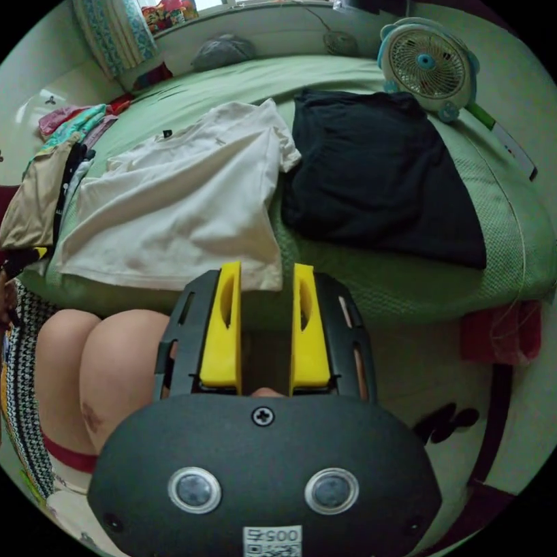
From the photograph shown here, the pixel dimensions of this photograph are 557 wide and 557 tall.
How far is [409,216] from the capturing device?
202mm

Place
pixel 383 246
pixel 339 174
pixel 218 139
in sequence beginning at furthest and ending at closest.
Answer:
pixel 218 139
pixel 339 174
pixel 383 246

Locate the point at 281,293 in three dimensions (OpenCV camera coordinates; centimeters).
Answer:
(0.4, 1.8, 22.6)

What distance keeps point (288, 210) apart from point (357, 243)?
0.086m

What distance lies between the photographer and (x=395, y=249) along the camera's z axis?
0.640 feet

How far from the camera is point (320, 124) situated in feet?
0.882

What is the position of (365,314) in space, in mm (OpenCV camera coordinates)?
(110, 45, 226)

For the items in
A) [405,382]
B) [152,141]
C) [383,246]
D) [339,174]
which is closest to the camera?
[383,246]

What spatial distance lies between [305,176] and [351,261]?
0.398 ft

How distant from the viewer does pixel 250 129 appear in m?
0.290

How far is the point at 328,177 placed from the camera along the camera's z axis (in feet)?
0.734

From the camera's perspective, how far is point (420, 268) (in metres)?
0.206

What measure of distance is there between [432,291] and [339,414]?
25.2 cm

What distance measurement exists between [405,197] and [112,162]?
0.683 metres

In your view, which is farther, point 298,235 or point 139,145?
point 139,145

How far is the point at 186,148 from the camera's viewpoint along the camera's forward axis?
0.310m

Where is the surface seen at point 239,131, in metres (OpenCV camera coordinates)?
(-0.071, -0.278, 0.291)

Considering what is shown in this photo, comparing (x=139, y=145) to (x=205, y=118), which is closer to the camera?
(x=205, y=118)

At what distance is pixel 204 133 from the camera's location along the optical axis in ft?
1.008

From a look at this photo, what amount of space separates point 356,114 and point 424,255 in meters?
0.312

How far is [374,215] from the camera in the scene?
202 millimetres

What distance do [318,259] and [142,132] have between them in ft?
2.245

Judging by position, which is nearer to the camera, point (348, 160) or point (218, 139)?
point (348, 160)
